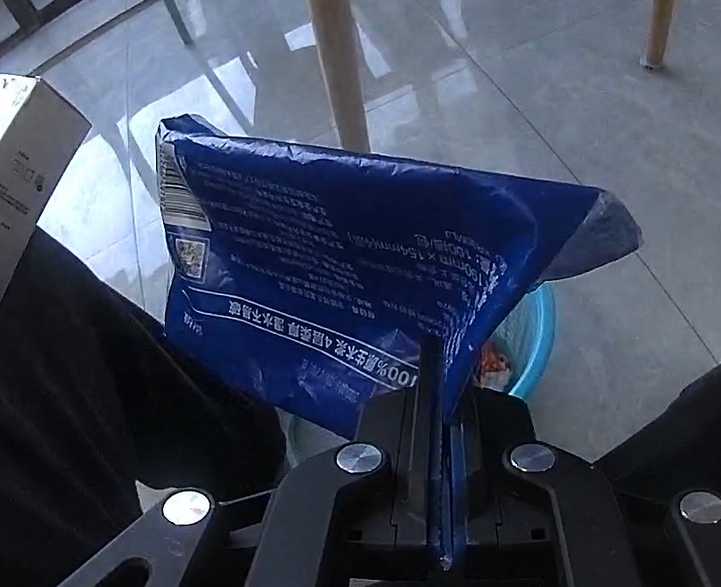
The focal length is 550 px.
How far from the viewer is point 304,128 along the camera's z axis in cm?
104.6

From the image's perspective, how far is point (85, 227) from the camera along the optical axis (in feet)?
3.63

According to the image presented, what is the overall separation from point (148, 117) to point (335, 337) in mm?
1285

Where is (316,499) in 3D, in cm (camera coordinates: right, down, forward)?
(-0.7, 3.0, 7.6)

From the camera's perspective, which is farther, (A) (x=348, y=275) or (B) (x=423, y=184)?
(A) (x=348, y=275)

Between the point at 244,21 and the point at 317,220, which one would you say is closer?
the point at 317,220

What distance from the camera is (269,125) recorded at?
1.08 metres

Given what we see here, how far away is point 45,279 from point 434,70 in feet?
2.90

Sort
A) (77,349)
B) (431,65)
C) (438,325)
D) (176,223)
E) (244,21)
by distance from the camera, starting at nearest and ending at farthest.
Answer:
(438,325)
(176,223)
(77,349)
(431,65)
(244,21)

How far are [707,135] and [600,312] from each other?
1.309 feet

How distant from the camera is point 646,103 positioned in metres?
0.85

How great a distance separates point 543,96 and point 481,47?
0.644 ft

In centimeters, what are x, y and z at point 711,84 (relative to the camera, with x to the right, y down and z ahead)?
(65.2, -38.1, 82.5)

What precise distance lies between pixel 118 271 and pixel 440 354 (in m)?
1.03

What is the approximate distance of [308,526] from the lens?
2.80 inches

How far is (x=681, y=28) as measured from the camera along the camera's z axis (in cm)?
90.7

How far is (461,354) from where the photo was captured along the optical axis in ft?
0.35

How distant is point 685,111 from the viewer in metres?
0.82

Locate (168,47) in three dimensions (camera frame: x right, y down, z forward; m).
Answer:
(-0.557, -0.657, 1.365)

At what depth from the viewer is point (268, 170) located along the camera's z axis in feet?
0.39

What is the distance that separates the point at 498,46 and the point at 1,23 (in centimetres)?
224.6

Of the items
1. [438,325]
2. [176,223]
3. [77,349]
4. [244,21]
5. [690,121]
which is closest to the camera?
[438,325]

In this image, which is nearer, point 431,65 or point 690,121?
point 690,121
